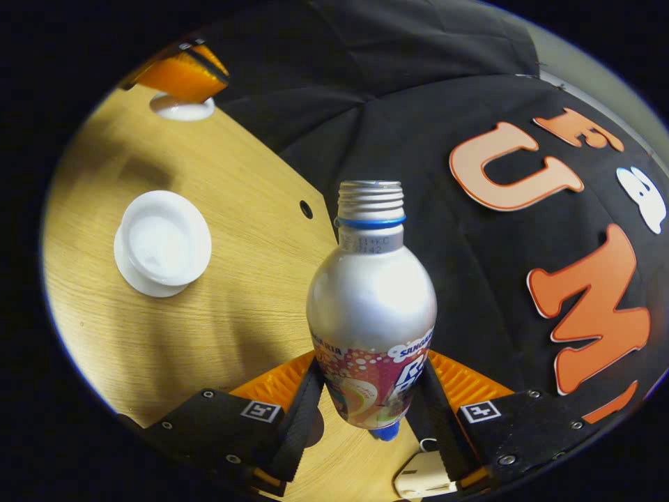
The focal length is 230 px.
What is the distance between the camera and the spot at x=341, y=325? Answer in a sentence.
The z-distance from the camera to the spot at x=341, y=325 is 0.082 metres.
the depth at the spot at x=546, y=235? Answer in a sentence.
The distance between the lens and the spot at x=546, y=235 is 0.306 metres.
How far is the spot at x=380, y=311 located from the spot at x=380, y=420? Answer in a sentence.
A straight line from the spot at x=380, y=311 to the spot at x=380, y=420 would be 0.111 metres long.
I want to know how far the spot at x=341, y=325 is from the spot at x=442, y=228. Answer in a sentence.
The estimated distance from the spot at x=442, y=228 to the spot at x=341, y=325 is 0.459 metres.
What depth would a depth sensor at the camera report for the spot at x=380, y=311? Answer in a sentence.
The spot at x=380, y=311 has a depth from the camera of 0.078 metres.
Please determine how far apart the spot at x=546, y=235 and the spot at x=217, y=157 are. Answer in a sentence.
The vector from the spot at x=546, y=235 to the spot at x=217, y=157 has a length of 0.697 metres.
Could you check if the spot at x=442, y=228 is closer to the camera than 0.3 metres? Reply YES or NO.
NO
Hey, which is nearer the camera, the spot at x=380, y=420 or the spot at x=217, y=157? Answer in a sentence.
The spot at x=380, y=420 and the spot at x=217, y=157 differ in depth, and the closer of them is the spot at x=380, y=420.
